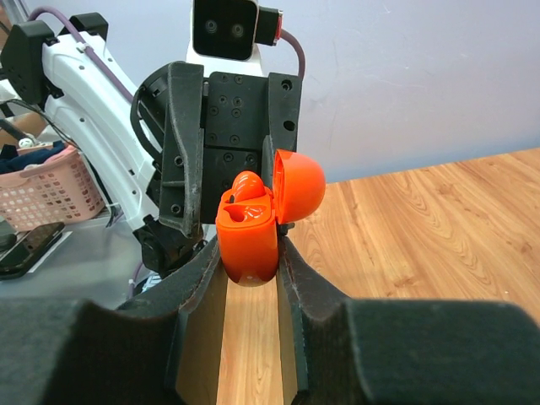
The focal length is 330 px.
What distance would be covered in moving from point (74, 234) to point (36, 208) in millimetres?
118

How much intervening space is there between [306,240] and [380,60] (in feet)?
1.260

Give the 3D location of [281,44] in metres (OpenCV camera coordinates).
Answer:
(0.027, -0.302, 0.633)

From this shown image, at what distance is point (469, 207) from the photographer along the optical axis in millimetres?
568

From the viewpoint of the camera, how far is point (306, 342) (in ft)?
0.167

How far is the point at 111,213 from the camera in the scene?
78.8 centimetres

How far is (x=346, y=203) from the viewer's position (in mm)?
658

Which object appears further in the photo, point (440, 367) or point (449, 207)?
point (449, 207)

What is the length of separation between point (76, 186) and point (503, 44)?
3.136 feet

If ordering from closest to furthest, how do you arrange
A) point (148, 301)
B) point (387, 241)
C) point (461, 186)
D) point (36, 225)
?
point (148, 301) < point (387, 241) < point (461, 186) < point (36, 225)

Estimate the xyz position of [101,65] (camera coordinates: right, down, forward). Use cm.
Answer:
(-18.0, -14.7, 35.3)

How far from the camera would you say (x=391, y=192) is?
2.159 ft

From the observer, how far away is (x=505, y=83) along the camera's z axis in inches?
25.87

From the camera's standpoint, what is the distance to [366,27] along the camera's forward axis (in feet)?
2.020

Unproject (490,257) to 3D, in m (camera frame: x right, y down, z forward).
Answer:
(0.318, 0.082, 0.462)

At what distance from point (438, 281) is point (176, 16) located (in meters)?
0.632

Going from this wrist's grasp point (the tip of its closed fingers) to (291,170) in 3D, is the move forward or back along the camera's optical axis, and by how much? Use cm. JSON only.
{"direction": "back", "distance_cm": 4.1}

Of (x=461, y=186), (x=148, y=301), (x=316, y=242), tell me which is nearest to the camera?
(x=148, y=301)

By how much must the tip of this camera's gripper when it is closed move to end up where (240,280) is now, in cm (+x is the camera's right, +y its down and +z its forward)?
(-0.3, 0.8, -3.5)

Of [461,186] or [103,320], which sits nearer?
[103,320]

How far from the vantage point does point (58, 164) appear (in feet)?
2.406

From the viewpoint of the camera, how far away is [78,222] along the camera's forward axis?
814 mm

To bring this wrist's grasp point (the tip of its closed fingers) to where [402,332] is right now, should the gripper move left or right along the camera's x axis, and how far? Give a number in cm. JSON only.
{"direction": "right", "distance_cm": 2.0}

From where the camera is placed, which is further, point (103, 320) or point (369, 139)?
point (369, 139)

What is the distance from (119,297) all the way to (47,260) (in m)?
0.271

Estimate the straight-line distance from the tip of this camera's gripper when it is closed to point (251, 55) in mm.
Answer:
149

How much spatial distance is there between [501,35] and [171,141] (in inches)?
27.84
